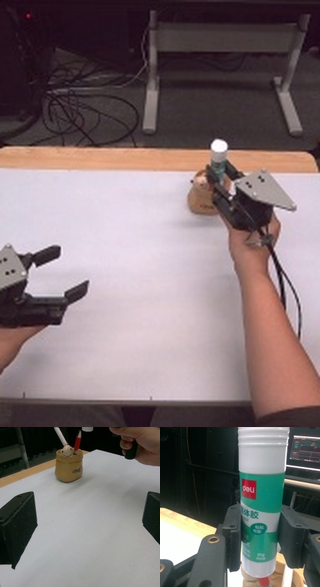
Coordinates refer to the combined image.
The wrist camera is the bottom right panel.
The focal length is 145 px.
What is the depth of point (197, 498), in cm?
138.4
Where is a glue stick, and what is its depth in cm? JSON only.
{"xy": [261, 503], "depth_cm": 8.1}
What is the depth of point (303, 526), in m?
0.07
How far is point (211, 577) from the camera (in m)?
0.05
